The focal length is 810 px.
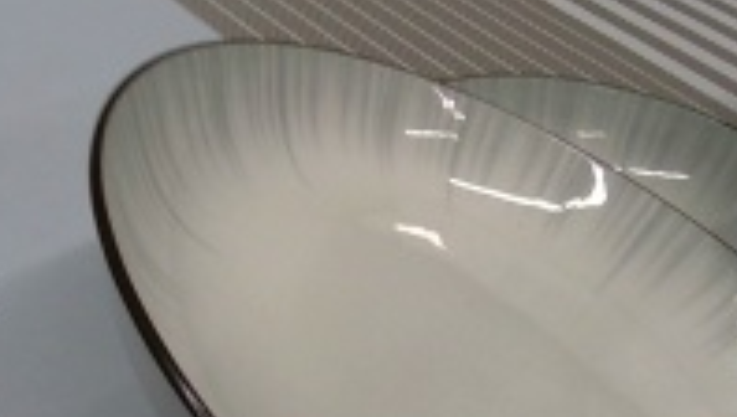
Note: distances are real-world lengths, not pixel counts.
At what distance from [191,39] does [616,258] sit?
0.580ft

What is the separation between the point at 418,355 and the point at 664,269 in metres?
0.078

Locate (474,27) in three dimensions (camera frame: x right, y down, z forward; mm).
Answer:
(44, -77, 360)

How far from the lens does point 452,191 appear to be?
23.8cm

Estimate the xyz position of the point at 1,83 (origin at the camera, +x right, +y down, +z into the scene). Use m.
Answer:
(-0.126, -0.043, 0.271)

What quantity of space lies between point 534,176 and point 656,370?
0.209ft

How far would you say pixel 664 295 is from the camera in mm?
232

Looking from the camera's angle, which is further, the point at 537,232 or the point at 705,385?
the point at 537,232

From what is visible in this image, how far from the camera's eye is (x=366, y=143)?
8.71 inches

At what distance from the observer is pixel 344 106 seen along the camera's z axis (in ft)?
0.704

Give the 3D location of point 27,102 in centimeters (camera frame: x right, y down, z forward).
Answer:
(-11.5, -3.6, 26.6)

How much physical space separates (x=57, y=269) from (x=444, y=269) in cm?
10.8

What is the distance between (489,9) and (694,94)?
3.71 inches

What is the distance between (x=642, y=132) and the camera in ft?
0.871

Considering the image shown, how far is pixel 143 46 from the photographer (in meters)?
0.303

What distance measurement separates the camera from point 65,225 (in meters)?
0.229

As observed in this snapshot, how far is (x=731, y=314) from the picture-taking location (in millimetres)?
223

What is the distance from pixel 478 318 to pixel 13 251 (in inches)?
5.13

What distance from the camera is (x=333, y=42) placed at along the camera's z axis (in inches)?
13.01
